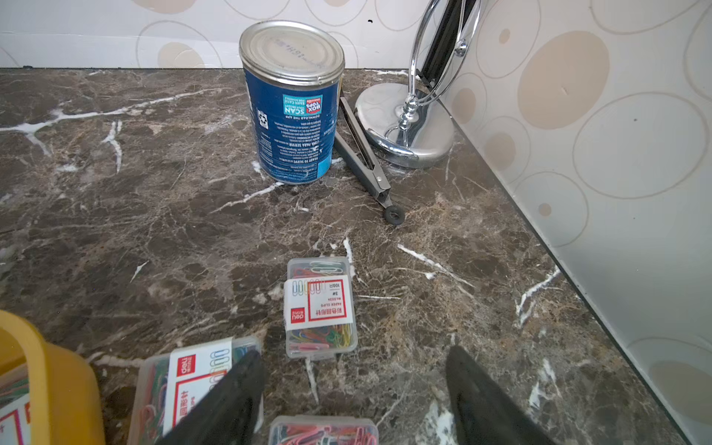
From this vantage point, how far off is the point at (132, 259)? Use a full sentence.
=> Seen from the camera, the point at (132, 259) lies at a depth of 203 mm.
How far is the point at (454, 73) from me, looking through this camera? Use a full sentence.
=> The z-distance from the camera to the point at (454, 73) is 469 mm.
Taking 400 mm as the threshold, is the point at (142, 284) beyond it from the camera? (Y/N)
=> N
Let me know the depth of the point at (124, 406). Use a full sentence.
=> The estimated depth of the point at (124, 406) from the camera is 159 mm.
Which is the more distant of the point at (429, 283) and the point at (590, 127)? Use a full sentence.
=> Between the point at (429, 283) and the point at (590, 127), the more distant from the lens is the point at (590, 127).
